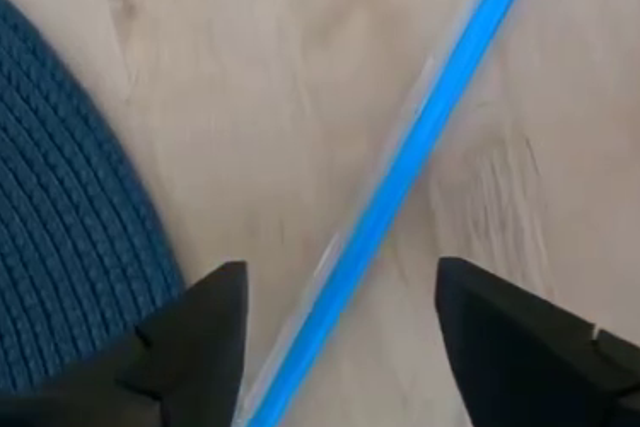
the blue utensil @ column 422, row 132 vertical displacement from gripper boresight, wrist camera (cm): 1.9 up
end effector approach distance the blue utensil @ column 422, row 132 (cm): 3.9
